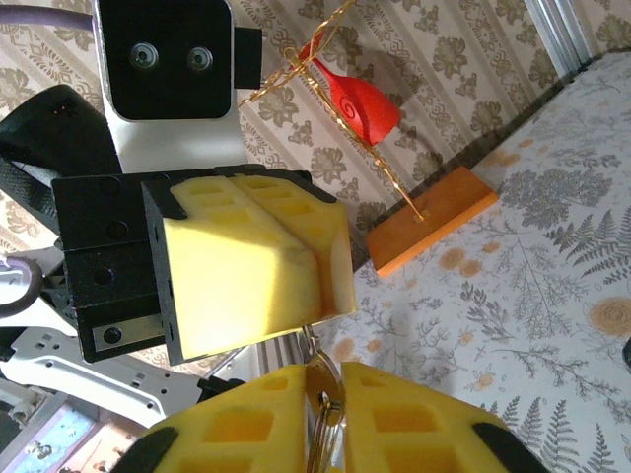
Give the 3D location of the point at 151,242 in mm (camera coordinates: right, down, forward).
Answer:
(-48, 2, 111)

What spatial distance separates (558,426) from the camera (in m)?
0.313

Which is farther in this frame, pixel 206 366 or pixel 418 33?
pixel 206 366

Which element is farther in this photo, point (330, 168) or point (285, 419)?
point (330, 168)

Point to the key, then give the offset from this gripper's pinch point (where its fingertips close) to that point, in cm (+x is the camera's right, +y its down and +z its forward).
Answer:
[321, 399], offset (0.0, 0.0, -1.1)

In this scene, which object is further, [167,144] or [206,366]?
[206,366]

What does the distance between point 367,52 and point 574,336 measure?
0.518m

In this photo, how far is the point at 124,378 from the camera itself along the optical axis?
395mm

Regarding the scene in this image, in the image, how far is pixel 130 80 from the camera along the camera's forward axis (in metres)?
0.130

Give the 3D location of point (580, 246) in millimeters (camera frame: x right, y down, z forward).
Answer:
(286, 12, 416)

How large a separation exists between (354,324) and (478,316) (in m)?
0.196

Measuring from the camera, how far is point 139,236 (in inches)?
5.26

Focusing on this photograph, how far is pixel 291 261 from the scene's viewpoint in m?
0.080

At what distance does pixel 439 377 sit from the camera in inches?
16.57

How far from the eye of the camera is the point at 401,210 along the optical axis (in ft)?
2.257

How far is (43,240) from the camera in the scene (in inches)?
25.37

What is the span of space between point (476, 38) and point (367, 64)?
0.205 m

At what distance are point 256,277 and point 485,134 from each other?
2.493 ft
